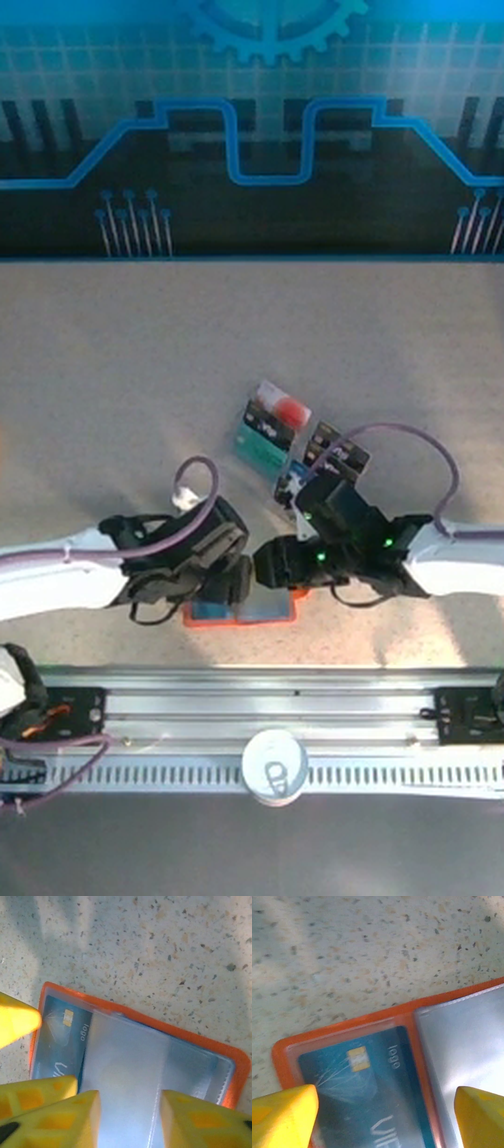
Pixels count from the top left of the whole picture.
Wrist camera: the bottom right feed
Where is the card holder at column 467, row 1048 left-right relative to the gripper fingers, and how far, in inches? right 1.8 in
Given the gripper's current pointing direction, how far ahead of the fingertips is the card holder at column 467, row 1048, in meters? 0.028 m
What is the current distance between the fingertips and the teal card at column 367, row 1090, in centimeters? 1.8 cm
